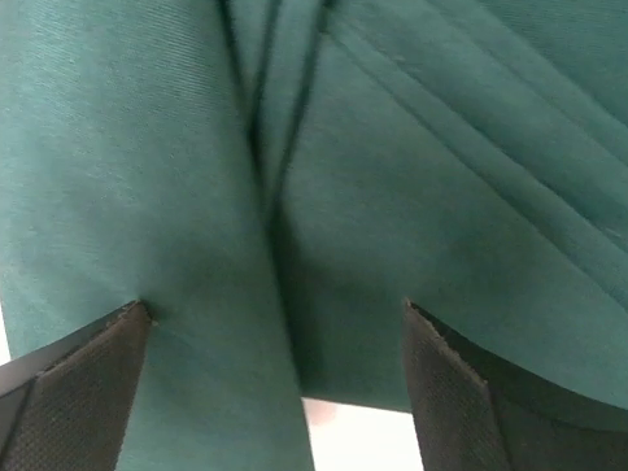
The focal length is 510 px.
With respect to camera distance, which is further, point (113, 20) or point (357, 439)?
point (357, 439)

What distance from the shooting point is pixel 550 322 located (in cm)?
15.7

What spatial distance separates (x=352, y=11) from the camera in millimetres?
131

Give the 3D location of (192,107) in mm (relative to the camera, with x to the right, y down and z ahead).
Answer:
(-31, -33, 130)

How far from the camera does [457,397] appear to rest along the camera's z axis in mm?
98

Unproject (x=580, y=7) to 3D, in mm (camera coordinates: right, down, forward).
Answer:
(62, -53, 122)

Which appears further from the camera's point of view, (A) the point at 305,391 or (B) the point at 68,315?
(A) the point at 305,391

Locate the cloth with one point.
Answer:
[138,174]

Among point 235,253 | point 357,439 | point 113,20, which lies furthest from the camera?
point 357,439

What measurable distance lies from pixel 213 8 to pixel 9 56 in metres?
0.058

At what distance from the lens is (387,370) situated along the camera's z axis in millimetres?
175

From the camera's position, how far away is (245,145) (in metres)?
0.142

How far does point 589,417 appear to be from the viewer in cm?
7.0

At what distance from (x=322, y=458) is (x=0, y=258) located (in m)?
0.153

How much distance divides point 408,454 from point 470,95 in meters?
0.147

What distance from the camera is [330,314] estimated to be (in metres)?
0.170

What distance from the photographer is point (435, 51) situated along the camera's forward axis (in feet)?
0.434

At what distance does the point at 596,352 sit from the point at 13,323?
0.628 ft
